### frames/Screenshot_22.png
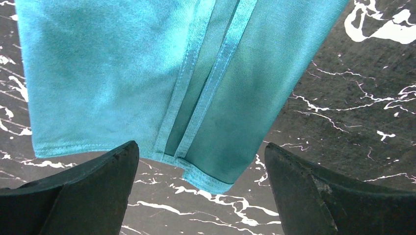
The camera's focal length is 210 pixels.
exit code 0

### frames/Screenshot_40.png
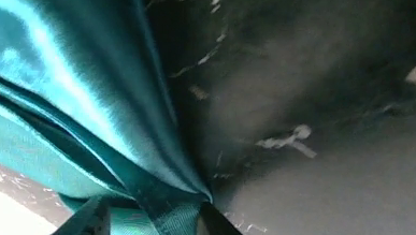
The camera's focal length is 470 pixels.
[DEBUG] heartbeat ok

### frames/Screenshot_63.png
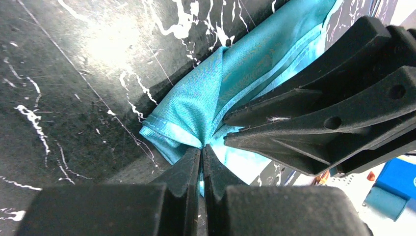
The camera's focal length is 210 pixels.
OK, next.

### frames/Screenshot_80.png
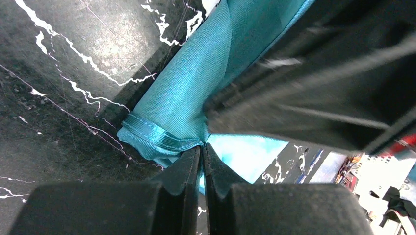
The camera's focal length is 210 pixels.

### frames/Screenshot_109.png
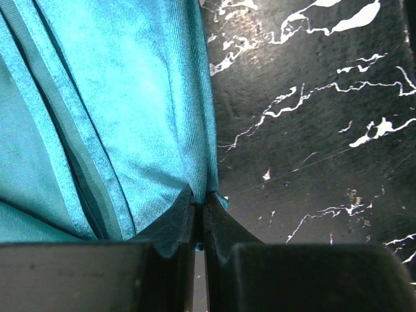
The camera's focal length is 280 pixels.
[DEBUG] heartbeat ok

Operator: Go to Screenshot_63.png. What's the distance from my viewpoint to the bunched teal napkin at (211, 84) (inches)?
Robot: 5.4 inches
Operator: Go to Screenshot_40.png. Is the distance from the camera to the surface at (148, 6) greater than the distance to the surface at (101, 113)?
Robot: no
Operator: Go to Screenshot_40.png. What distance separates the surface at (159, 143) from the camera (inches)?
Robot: 4.2 inches
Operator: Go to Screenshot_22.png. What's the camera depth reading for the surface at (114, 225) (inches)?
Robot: 4.3 inches
